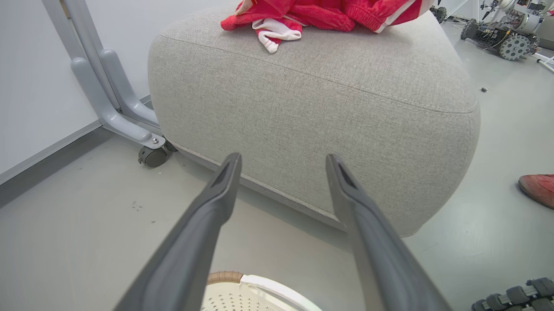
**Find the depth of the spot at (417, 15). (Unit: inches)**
11.8 inches.

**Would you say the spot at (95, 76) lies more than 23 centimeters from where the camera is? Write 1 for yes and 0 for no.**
1

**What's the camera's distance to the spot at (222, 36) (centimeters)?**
31.5 centimeters.

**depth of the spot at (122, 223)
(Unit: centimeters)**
42.8 centimeters.

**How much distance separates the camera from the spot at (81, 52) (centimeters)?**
45.9 centimeters.

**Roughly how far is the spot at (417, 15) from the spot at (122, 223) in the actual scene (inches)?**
25.4 inches.

